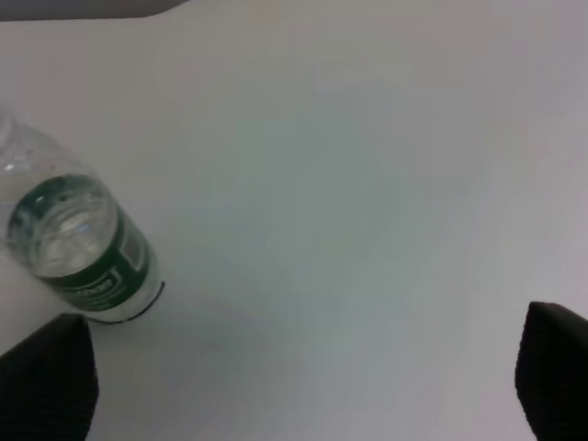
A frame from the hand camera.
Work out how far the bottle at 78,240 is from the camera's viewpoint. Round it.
Depth: 26 centimeters.
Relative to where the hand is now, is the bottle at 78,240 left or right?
The answer is left.
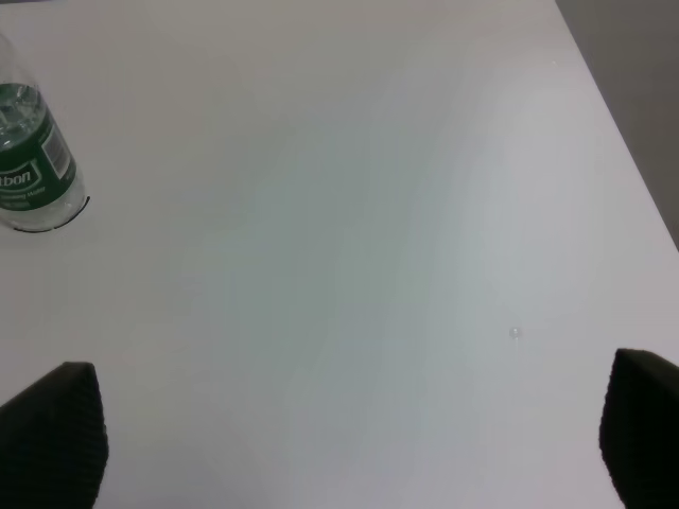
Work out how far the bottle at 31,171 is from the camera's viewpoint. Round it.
Depth: 39 centimeters.
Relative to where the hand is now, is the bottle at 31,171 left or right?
The answer is left.
